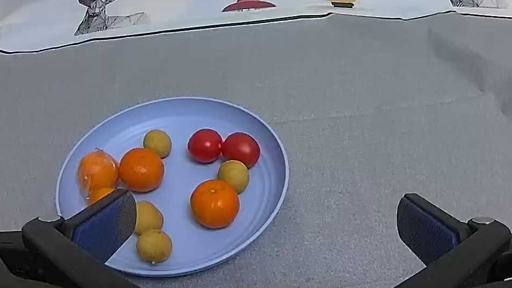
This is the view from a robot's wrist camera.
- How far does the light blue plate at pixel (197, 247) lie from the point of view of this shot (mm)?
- Its depth is about 289 mm.
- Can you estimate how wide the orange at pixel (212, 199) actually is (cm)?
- Roughly 3.7 cm.
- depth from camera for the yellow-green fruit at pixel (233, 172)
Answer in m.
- 0.325 m.
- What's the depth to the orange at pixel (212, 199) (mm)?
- The orange at pixel (212, 199) sits about 296 mm away.
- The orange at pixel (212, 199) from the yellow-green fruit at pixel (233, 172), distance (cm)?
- Roughly 3.6 cm in a straight line.
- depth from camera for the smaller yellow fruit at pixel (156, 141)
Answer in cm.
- Roughly 36.1 cm.
